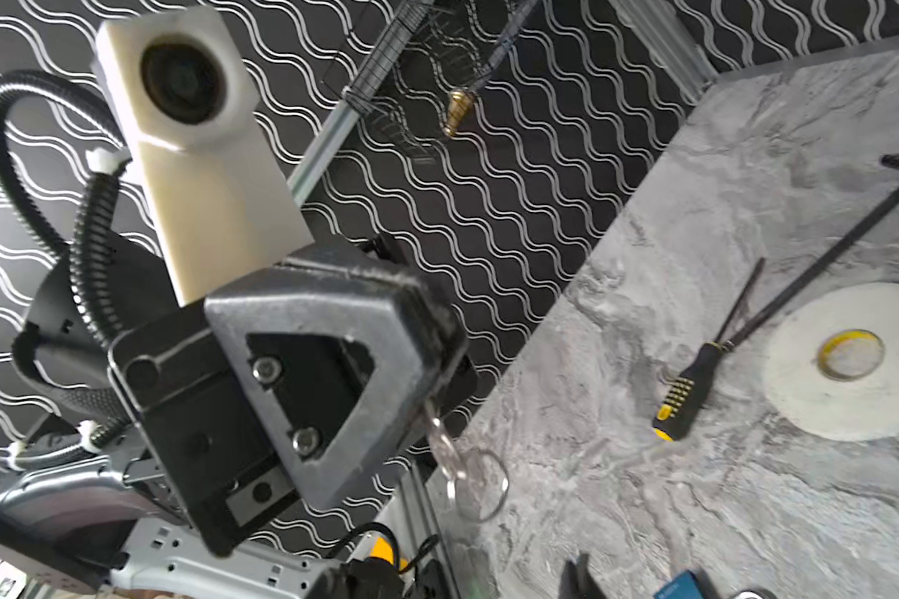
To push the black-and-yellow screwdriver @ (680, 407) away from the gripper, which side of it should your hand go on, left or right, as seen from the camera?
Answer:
Left.
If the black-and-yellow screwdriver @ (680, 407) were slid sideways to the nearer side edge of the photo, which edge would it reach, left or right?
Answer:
Right.
